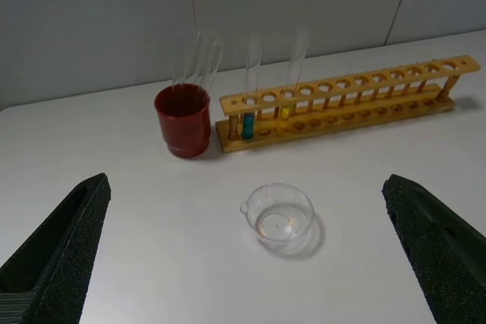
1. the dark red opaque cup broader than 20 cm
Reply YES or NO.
NO
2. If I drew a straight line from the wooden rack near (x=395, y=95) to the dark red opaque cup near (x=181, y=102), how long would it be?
36.4 cm
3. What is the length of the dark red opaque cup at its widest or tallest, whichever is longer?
11.1 cm
